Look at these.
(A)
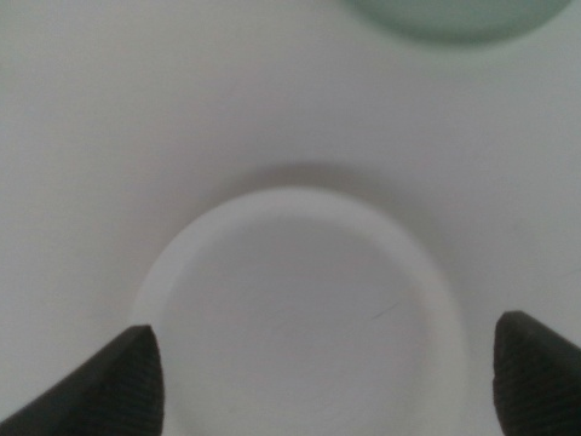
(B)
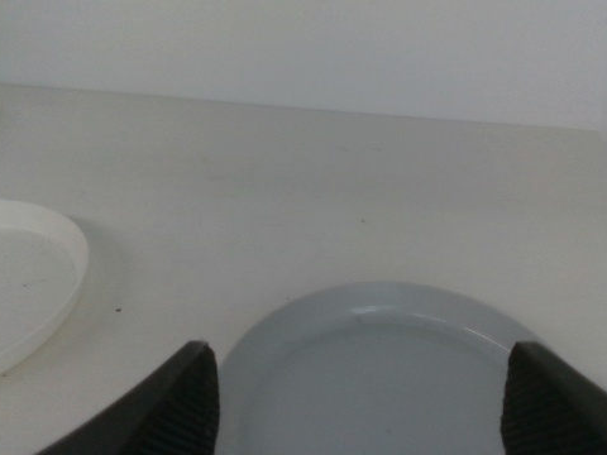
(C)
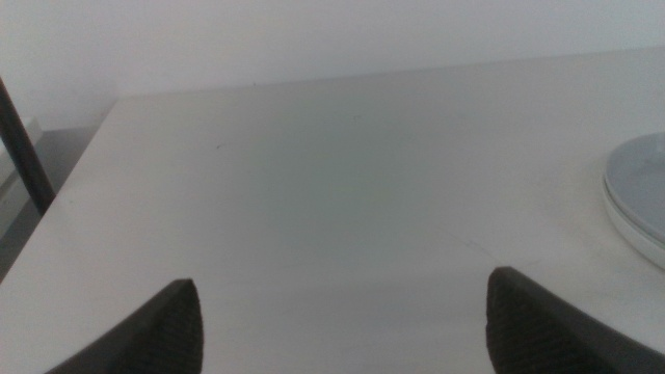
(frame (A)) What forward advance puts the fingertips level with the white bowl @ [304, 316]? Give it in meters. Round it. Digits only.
0.17
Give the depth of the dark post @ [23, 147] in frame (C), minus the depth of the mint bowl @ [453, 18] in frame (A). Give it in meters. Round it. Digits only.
0.06
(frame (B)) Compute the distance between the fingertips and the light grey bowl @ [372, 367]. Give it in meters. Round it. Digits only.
0.20
